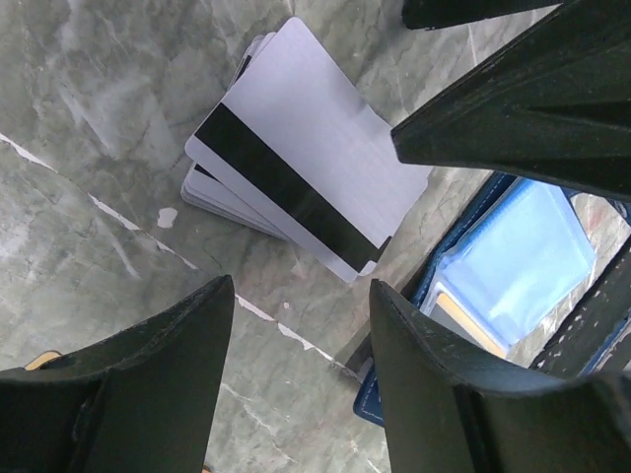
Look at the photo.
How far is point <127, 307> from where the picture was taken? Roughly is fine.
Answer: approximately 14 centimeters
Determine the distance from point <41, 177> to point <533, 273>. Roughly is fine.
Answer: approximately 23 centimeters
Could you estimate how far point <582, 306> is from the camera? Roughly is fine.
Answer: approximately 30 centimeters
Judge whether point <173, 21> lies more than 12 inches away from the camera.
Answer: no
